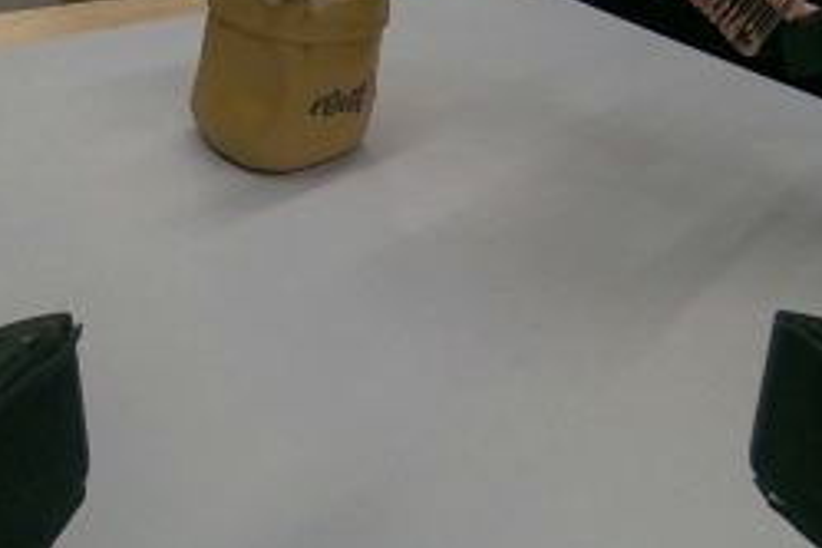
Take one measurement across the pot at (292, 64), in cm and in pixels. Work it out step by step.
Real span ~ 7.4 cm
Opposite edges: (206, 25), (378, 54)
Apparent span = sqrt((378 - 206)**2 + (54 - 25)**2) = 174 px
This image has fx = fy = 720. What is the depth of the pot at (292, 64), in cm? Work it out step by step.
Distance = focal length * real span / apparent span = 720 * 7.4 / 174 = 30.6 cm
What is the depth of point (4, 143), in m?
0.307
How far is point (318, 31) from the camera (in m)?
0.281
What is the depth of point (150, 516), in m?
0.181
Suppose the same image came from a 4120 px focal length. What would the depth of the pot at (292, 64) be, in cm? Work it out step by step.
Distance = focal length * real span / apparent span = 4120 * 7.4 / 174 = 175.2 cm
